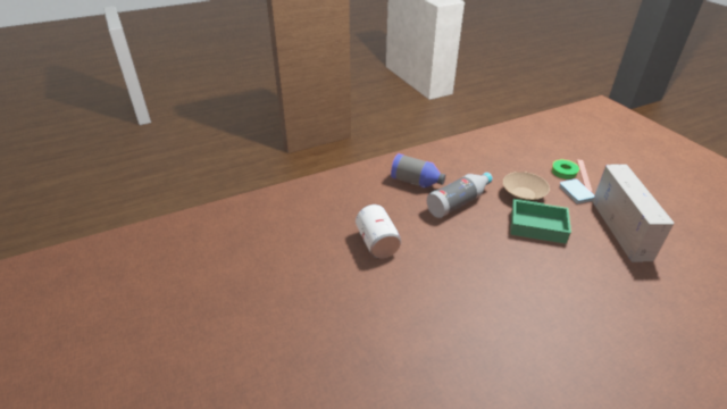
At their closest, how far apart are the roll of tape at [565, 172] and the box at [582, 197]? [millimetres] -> 21
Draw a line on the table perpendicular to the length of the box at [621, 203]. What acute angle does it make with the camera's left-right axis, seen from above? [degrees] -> 2
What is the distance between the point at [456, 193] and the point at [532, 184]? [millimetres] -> 249
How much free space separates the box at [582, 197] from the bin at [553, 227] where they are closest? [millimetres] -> 78
